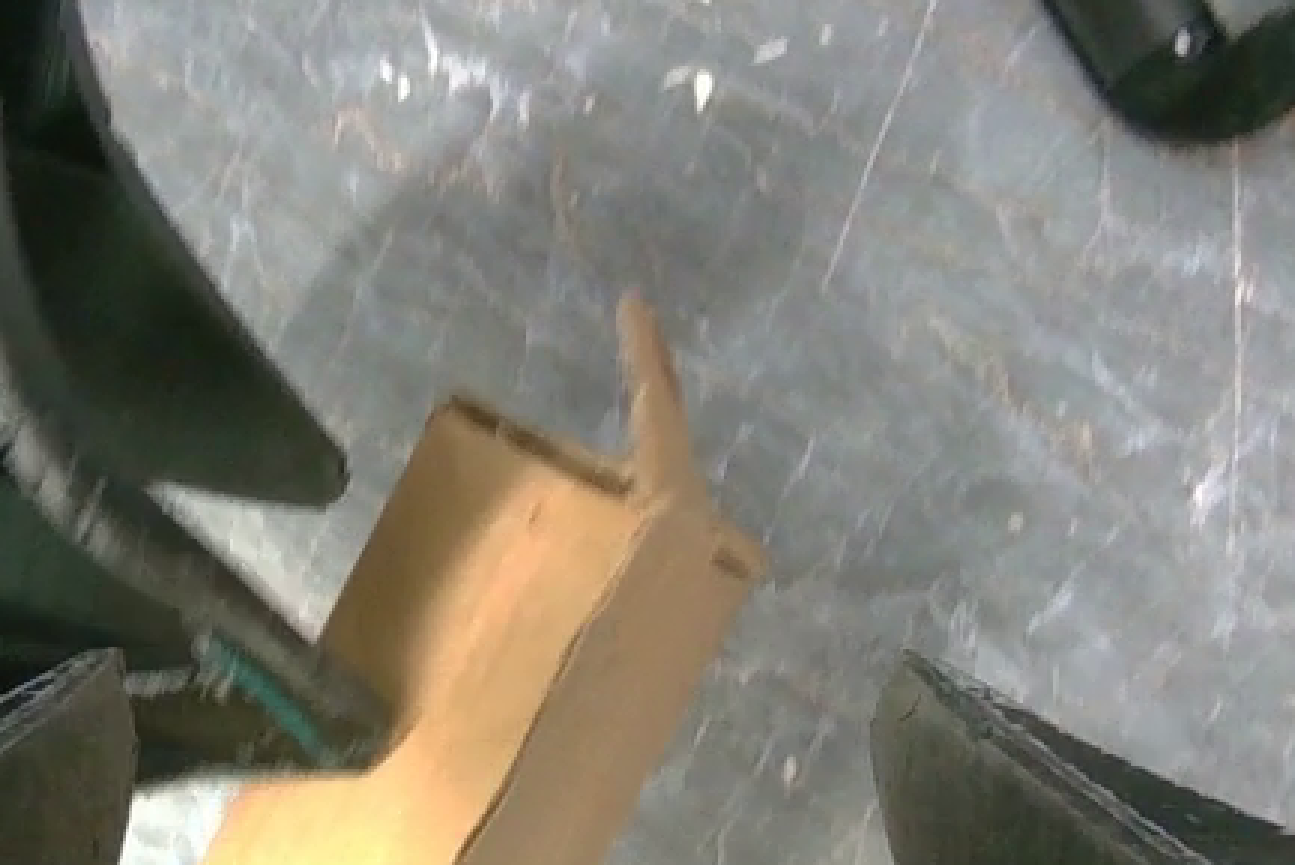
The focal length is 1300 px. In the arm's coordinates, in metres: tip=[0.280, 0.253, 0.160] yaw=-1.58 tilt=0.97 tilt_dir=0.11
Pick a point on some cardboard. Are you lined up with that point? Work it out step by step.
Cardboard: pixel (551, 585)
Spot straight below the gripper: (560, 664)
Error right in the picture ≈ -0.001 m
Error up in the picture ≈ 0.013 m
Picture right, in the arm's axes = (cos(yaw), sin(yaw)) = (cos(-1.58), sin(-1.58)) = (-0.009, -1.000)
Picture up, in the arm's axes = (-sin(yaw), cos(yaw)) = (1.000, -0.009)
Move = error right × picture right + error up × picture up = -0.001 × (-0.009, -1.000) + 0.013 × (1.000, -0.009) = (0.013, 0.001) m
New position = tip + move = (0.280, 0.253) + (0.013, 0.001) = (0.293, 0.254) m
Length of the move = √(0.013² + 0.001²) = 0.013 m
Lined up (within 0.02 m)? 0.013 < 0.02, so yes
